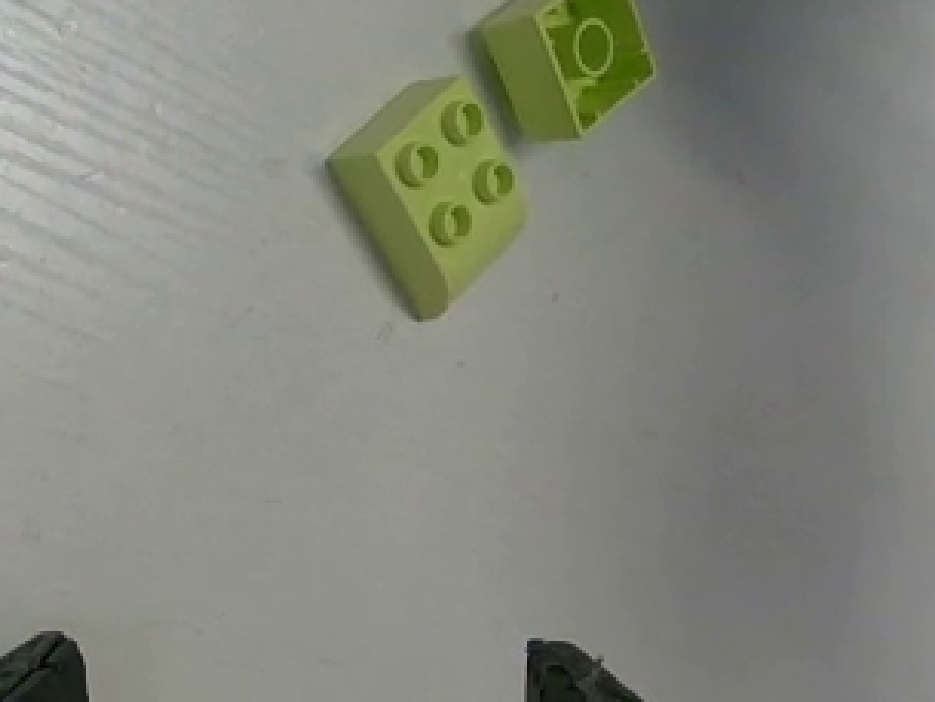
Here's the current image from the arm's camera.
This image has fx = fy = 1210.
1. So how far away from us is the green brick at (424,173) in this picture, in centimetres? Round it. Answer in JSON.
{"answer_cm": 27}
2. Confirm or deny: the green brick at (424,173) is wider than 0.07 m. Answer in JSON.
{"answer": false}
